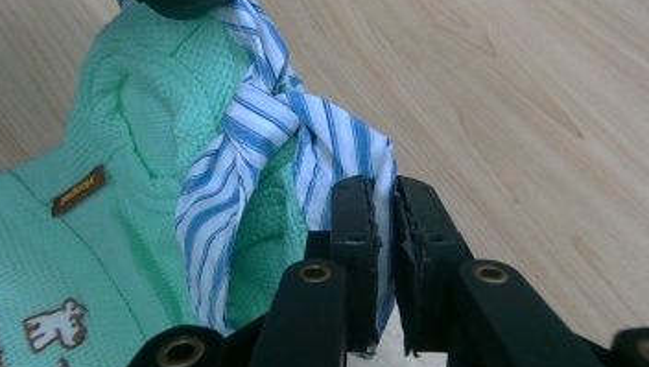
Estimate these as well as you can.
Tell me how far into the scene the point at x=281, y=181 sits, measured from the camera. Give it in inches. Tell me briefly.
About 4 inches.
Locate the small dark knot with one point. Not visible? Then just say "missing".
missing
